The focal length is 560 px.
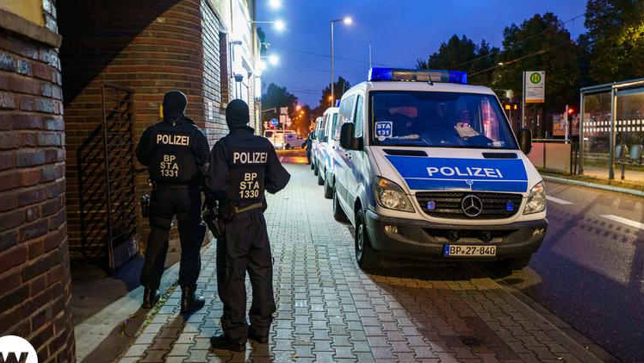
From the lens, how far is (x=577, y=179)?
17.8 meters

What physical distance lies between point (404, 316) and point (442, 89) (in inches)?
137

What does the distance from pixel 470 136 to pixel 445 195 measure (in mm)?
1440

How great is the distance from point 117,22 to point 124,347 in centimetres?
450

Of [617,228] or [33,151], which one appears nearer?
[33,151]

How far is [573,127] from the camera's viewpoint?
40262mm

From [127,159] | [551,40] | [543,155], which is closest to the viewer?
[127,159]

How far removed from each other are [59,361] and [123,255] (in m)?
3.81

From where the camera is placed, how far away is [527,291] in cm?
603

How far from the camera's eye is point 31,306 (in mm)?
2766

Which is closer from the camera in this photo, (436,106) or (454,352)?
(454,352)

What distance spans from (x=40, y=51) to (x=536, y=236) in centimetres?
505

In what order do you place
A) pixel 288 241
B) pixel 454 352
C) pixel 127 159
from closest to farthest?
1. pixel 454 352
2. pixel 127 159
3. pixel 288 241

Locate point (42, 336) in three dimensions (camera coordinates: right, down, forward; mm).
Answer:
(-1448, 804, 2878)

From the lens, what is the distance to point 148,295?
16.9ft

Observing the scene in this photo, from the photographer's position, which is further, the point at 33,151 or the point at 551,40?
the point at 551,40

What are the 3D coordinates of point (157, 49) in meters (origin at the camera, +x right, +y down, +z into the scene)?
(-2.13, -1.71, 7.32)

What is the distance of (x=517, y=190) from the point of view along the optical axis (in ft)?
19.4

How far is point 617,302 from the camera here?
5.55 m

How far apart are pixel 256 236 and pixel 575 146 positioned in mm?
19225

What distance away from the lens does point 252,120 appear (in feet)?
64.1

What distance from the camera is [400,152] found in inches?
254

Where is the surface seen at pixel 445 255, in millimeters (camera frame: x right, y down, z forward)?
(1294, 776, 5798)
